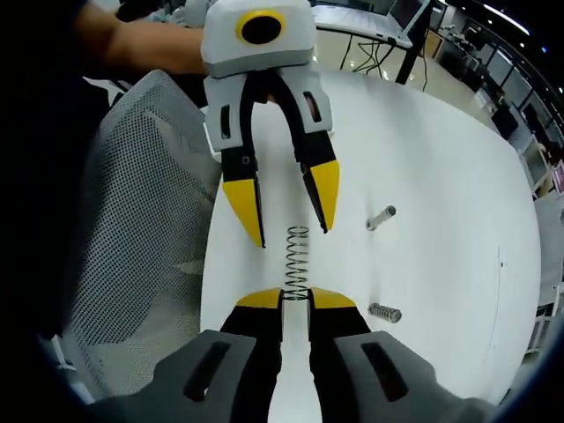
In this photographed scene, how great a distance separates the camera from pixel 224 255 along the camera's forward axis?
219 millimetres

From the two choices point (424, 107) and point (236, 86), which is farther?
point (424, 107)

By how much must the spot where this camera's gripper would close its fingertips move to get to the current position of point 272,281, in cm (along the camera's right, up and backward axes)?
(-2.2, -2.2, -8.2)

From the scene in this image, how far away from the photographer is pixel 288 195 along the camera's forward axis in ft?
0.805

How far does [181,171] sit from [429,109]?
56.6cm

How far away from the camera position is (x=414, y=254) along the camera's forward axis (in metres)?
0.213

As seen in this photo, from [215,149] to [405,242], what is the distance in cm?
25.1

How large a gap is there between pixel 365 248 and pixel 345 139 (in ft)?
0.569

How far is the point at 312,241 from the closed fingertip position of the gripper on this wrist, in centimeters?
10.4

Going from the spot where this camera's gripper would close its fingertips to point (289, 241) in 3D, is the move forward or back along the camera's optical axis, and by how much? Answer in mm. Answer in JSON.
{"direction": "forward", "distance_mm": 94}

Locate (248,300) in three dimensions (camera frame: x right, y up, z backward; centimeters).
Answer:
(-2.1, -4.8, -9.1)

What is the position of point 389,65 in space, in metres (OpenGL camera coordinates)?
(1.238, 1.763, -1.514)

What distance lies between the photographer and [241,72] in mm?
106

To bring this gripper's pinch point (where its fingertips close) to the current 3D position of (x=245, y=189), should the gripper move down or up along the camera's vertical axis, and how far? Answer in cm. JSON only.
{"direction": "up", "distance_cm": 7.4}

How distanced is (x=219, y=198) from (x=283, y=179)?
0.092 meters

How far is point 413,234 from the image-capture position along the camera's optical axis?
22.3cm

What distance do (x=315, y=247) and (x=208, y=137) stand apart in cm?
16.9

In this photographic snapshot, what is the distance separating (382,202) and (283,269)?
0.162 metres

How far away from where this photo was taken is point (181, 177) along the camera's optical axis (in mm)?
225

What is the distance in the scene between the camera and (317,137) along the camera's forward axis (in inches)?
4.65

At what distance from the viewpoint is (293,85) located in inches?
4.42

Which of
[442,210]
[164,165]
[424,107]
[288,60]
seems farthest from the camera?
[424,107]

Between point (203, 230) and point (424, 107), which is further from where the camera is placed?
point (424, 107)

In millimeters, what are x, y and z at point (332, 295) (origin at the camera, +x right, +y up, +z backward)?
(25, -48, -95)

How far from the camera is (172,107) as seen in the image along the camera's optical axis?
180 mm

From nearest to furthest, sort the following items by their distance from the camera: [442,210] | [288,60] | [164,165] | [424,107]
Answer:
[288,60] → [164,165] → [442,210] → [424,107]

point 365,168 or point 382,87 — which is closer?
point 365,168
